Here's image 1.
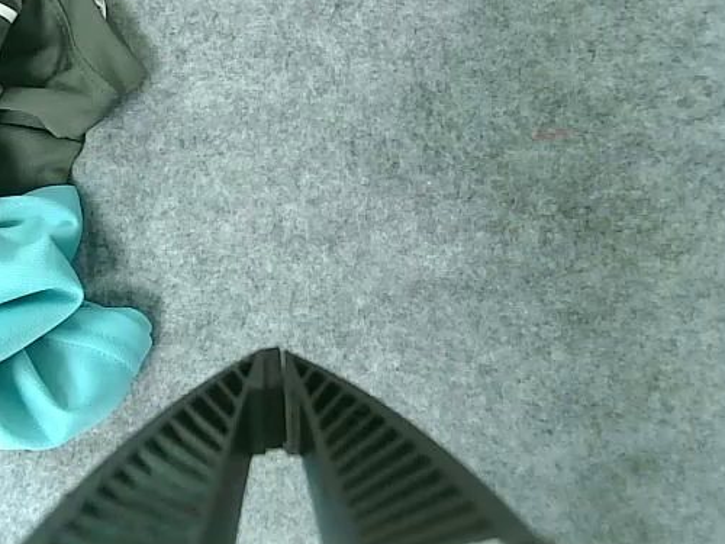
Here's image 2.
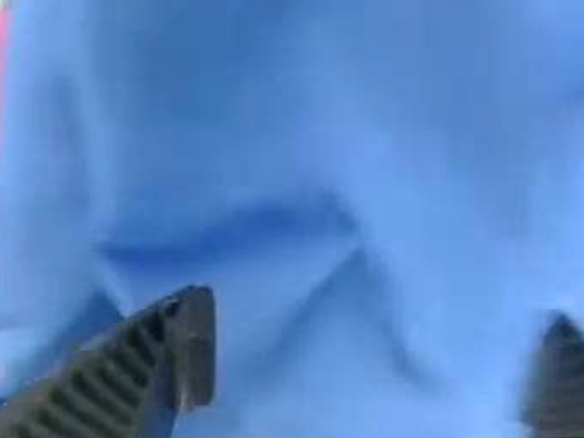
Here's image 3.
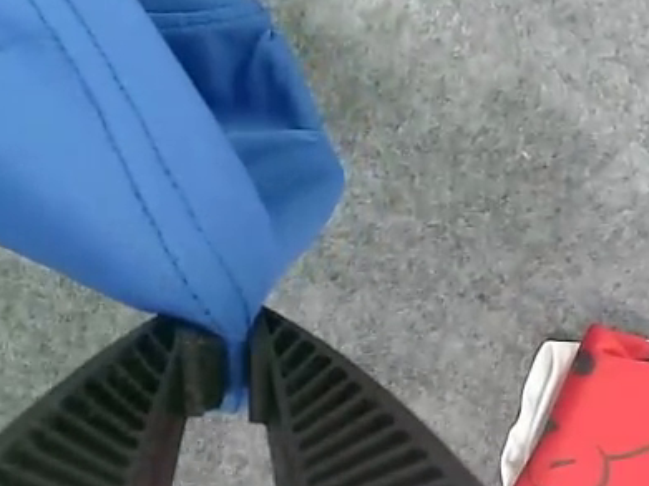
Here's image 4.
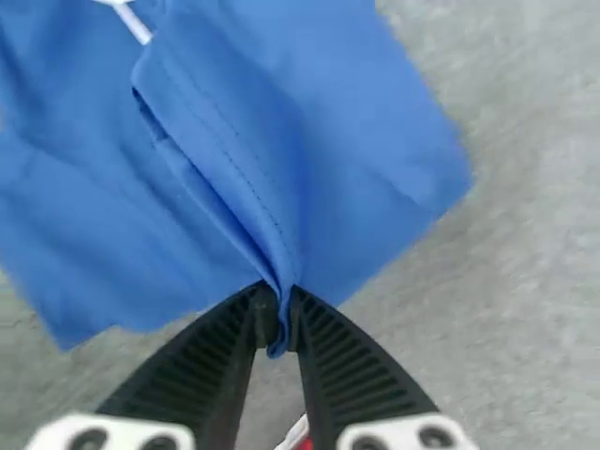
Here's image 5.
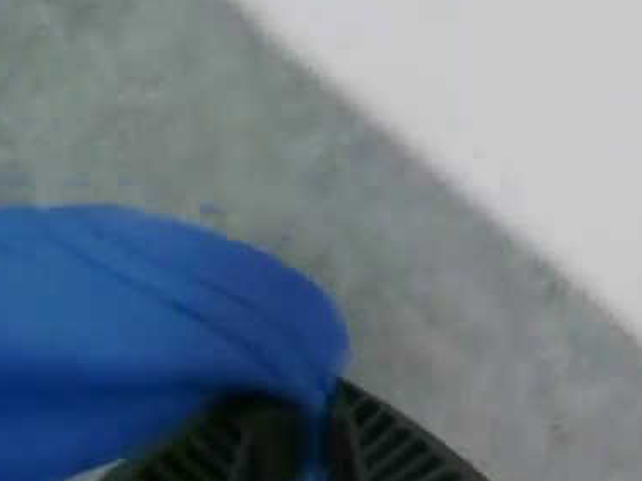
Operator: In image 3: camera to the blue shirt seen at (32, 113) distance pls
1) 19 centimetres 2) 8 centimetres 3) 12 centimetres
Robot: 3) 12 centimetres
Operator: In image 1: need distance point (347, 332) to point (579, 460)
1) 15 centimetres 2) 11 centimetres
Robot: 2) 11 centimetres
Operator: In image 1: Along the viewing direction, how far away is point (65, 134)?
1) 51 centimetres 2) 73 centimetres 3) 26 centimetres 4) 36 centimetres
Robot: 3) 26 centimetres
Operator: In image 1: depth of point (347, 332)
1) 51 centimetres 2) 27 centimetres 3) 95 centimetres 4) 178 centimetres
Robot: 2) 27 centimetres
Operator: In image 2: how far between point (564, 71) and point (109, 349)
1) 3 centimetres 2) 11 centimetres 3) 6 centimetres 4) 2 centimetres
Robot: 2) 11 centimetres
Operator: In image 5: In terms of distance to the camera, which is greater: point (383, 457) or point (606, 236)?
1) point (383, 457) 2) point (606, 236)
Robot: 2) point (606, 236)
